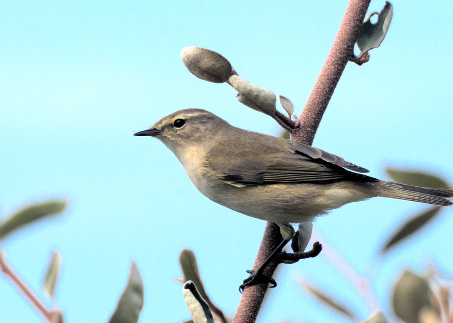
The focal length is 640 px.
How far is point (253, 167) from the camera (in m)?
0.321
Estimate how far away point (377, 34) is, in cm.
26.7
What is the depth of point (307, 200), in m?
0.301
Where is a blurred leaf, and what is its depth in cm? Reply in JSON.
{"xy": [411, 227], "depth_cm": 23.4}
